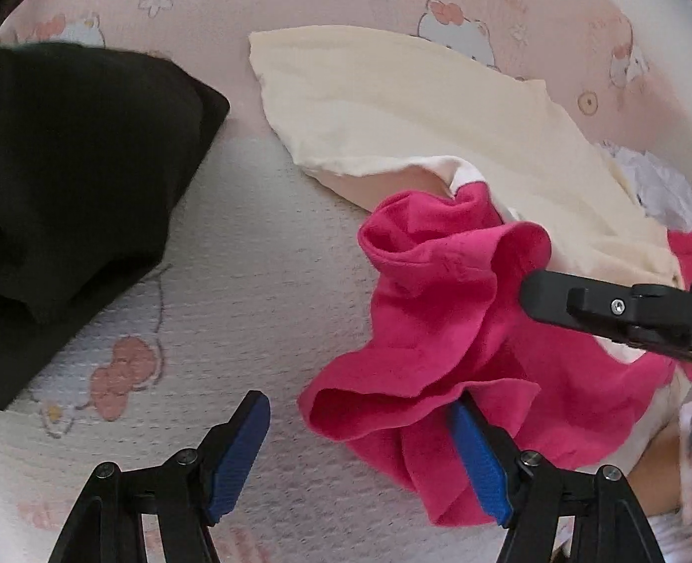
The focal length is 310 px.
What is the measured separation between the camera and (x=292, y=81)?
26.4 centimetres

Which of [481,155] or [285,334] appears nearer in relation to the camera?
[285,334]

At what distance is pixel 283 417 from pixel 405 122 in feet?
0.86

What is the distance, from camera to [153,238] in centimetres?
13.8

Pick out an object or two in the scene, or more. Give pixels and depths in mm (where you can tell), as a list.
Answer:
- black garment [64, 173]
- cream garment [412, 109]: 269 mm
- white waffle-textured bed cover [263, 273]: 169 mm

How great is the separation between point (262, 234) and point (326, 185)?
0.187 feet

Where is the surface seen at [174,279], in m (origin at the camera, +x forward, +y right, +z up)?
(0.159, -0.100, 0.003)

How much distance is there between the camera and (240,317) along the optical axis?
0.509 ft

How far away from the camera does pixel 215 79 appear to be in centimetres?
26.6

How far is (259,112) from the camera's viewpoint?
246mm

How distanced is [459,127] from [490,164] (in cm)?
5.4

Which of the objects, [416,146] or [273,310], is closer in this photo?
[273,310]

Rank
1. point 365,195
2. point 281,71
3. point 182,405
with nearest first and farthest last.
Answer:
point 182,405 → point 365,195 → point 281,71

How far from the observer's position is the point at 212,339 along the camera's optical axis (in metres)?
0.15

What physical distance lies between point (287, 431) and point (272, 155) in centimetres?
19.2

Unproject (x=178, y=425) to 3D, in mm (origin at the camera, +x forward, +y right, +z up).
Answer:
(122, -84, -69)

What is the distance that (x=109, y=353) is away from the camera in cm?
13.2

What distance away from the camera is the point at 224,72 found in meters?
0.28
